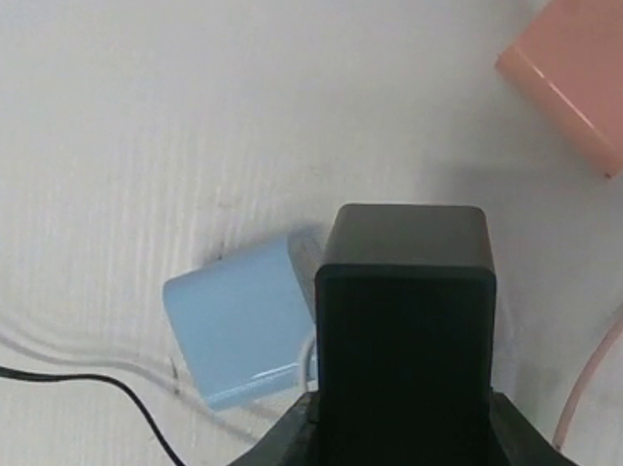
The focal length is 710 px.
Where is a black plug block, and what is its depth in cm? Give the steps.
Location: (404, 364)
Edge pixels: (318, 405), (488, 405)
Size in the image = 488 − 318 = 170 px
True size ≈ 2.8 cm
Distance = focal length × true size / size in the image = 710 × 2.8 / 170 = 11.7 cm
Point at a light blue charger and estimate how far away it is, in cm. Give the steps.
Location: (241, 320)
Edge pixels: (236, 251), (283, 390)
Size in the image = √((283 − 236)² + (390 − 251)²) = 147 px
True size ≈ 4.2 cm
Distance = focal length × true size / size in the image = 710 × 4.2 / 147 = 20.3 cm
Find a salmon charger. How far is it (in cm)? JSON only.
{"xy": [615, 55], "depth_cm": 16.8}
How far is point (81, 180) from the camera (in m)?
0.22
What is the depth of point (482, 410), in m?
0.12
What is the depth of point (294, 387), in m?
0.20
